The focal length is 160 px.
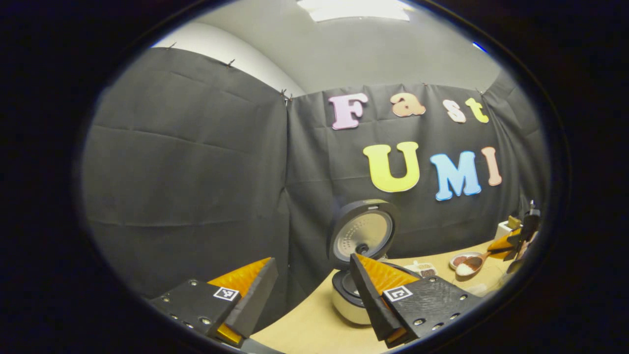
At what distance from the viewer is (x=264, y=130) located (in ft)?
3.391

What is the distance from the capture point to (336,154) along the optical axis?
1.067 meters

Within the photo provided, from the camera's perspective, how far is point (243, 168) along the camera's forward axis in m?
0.828

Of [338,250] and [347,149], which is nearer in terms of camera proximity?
[338,250]

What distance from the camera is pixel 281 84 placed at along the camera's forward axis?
2.467m

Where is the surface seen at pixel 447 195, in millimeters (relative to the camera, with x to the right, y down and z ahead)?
(832, 129, 701)

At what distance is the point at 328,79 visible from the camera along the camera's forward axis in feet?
9.017

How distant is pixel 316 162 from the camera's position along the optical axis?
1112 millimetres

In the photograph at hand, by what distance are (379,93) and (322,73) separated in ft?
7.552

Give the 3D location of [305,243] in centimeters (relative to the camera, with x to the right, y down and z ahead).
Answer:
(-5.4, 52.7, 101.2)

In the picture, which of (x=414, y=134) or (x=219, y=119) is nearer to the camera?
(x=219, y=119)

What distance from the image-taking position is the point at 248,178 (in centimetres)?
84.6

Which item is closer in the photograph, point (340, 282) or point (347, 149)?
point (340, 282)

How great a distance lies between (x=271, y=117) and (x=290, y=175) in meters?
0.546

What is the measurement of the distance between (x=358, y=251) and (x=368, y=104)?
3.834 ft

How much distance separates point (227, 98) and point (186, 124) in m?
0.378

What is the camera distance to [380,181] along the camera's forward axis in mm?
903
